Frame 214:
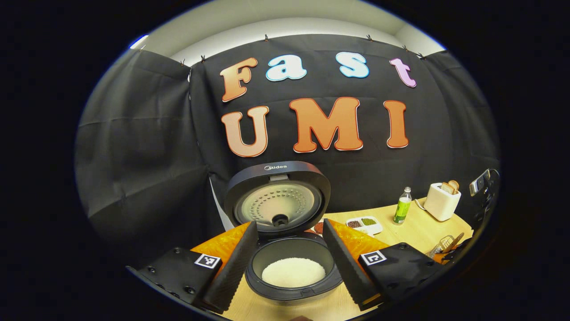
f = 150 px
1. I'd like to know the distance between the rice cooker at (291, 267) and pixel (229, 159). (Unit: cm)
80.9 cm
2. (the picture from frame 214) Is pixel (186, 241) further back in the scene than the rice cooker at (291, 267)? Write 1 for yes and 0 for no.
1
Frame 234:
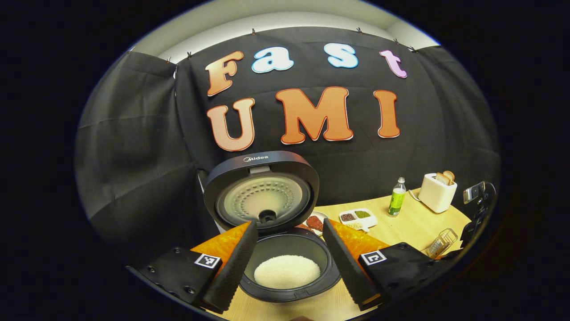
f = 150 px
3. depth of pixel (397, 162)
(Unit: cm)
59.7 cm
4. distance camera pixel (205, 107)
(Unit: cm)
71.6 cm
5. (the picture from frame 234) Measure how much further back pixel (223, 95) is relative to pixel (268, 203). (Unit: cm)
37.8 cm
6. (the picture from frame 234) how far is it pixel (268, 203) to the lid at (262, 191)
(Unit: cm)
4.6 cm
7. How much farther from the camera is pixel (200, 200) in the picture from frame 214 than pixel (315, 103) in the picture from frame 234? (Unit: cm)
20.7 cm
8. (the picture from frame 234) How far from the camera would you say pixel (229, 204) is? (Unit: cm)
25.9 cm
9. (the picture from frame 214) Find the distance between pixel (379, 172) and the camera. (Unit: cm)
62.8 cm
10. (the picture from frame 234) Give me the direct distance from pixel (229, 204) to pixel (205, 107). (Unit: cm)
76.4 cm
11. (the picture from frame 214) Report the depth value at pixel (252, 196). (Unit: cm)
26.4 cm
